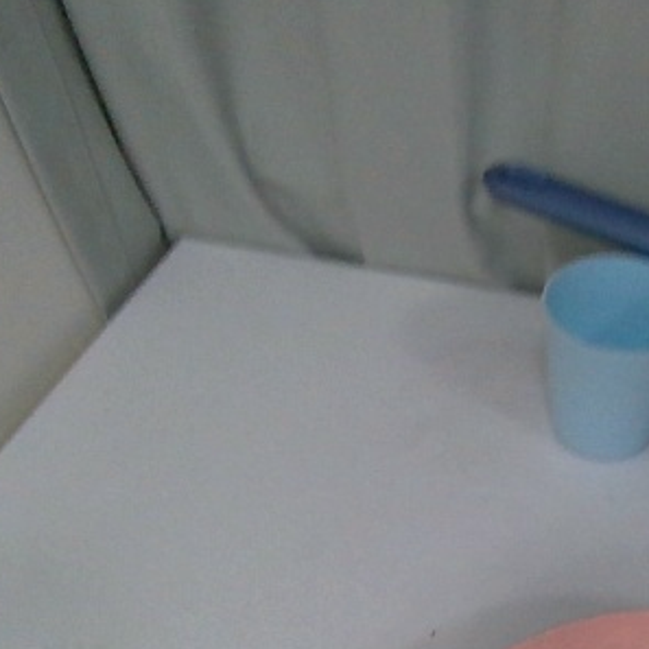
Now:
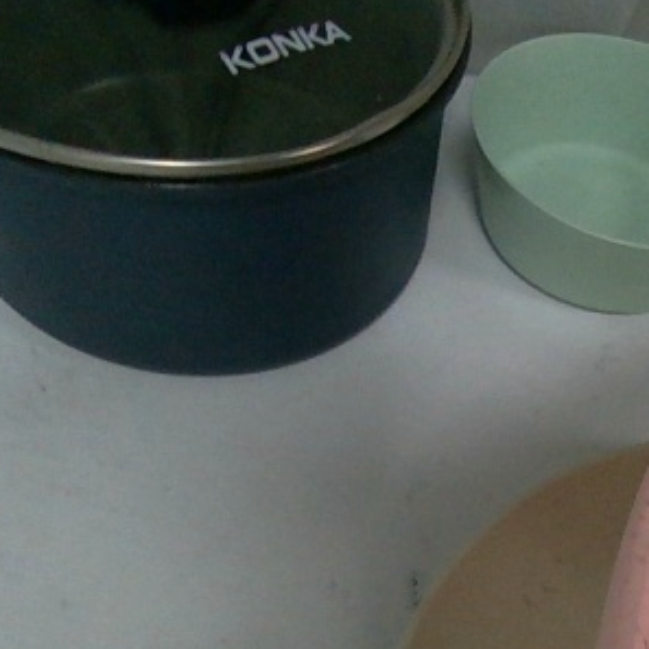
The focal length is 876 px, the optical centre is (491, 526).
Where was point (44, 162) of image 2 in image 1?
out of view
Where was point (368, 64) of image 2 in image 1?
out of view
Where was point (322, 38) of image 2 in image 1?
out of view
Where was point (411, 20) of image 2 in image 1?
out of view
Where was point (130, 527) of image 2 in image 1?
out of view
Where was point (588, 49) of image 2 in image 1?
out of view
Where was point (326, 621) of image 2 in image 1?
out of view
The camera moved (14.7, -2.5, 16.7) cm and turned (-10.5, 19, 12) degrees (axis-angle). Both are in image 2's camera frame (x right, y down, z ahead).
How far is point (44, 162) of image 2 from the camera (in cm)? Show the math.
In image 1: out of view, so can't triangulate
Depth: about 20.8 cm
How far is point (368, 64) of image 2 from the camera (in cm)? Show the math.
In image 1: out of view, so can't triangulate
Depth: about 23.7 cm
